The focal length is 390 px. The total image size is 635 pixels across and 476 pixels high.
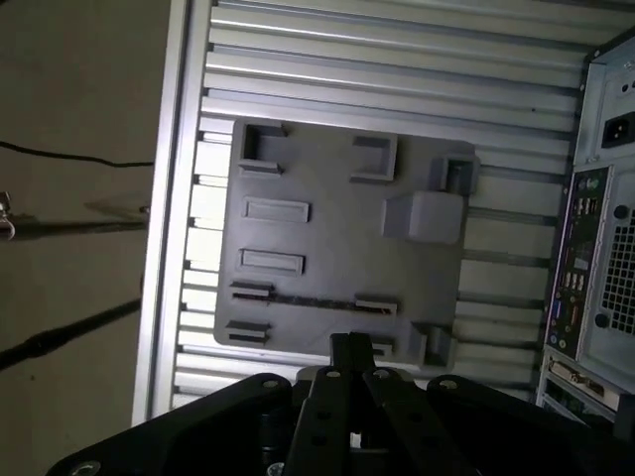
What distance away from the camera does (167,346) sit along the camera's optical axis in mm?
365

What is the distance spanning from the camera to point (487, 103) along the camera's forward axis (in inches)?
13.85

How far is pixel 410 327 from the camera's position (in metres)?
0.357

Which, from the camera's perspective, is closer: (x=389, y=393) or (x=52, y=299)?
(x=389, y=393)

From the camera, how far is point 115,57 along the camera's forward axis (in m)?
1.144

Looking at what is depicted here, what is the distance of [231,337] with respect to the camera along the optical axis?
33.8 centimetres

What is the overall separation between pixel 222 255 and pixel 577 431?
0.301 metres

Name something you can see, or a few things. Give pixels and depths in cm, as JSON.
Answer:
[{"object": "grey fixture plate", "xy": [337, 239], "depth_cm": 35.2}]

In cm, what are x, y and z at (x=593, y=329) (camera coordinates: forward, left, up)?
(29.5, -21.0, -6.7)

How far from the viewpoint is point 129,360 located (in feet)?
3.850

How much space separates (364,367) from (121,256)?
118.8 centimetres

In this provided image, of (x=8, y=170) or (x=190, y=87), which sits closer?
(x=190, y=87)

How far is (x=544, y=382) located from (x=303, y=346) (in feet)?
0.715

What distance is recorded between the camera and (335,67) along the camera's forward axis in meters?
0.351

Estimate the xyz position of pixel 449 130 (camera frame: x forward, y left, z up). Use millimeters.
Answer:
(353, -119, 101)

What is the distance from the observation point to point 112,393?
3.865ft

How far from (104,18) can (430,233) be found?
4.347ft

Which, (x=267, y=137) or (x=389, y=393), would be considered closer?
(x=389, y=393)
